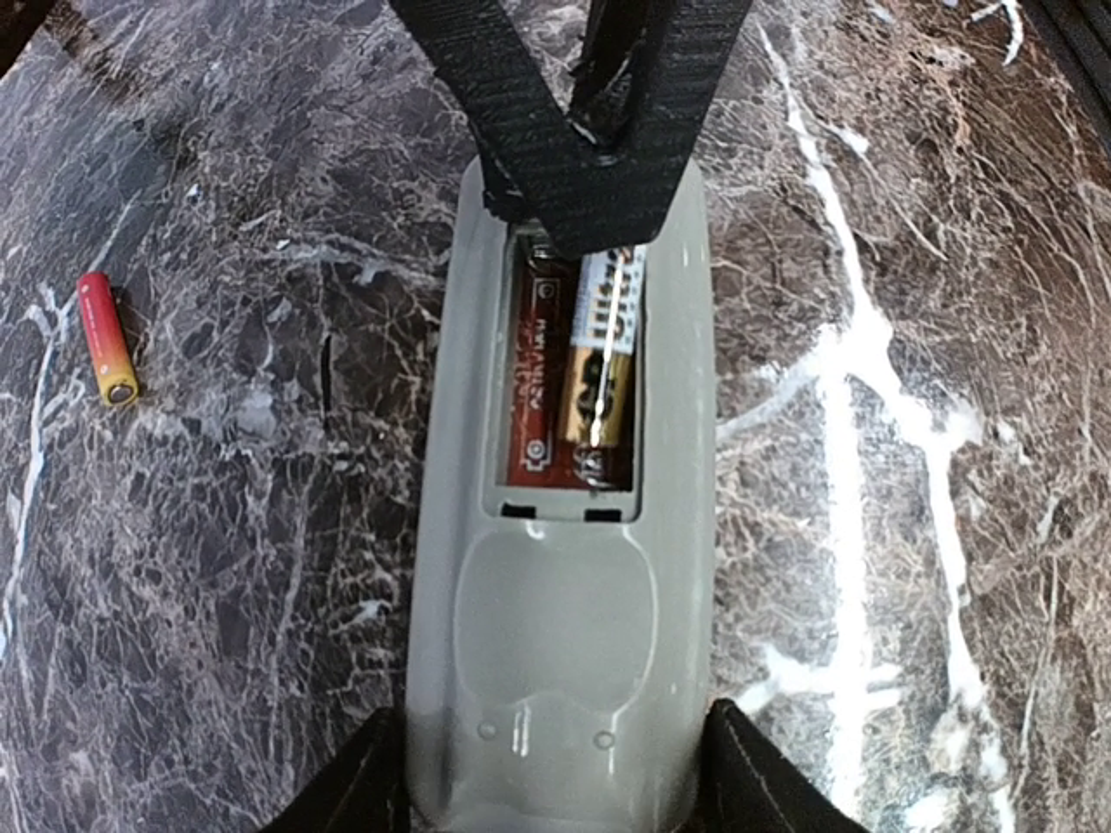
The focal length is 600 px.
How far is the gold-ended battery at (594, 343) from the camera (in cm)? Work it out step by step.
True size ≈ 1.0 cm
Edge pixels: (572, 340), (633, 349)
Apparent size = √((633 - 572)² + (349 - 340)²) = 62 px
Distance = focal length × true size / apparent size = 600 × 1.0 / 62 = 9.7 cm
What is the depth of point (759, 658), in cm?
9.8
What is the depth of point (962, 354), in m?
0.107
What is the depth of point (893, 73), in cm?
12.8
